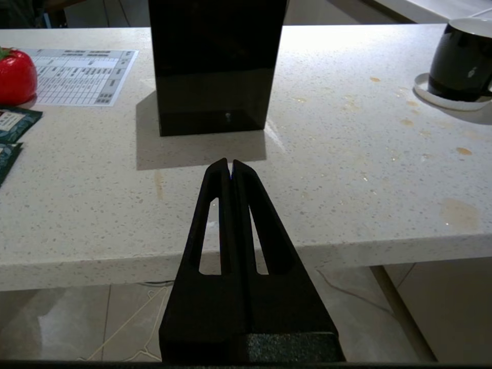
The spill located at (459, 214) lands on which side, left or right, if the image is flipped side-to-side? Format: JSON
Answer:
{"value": "left"}
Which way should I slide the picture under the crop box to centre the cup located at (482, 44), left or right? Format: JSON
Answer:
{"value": "left"}
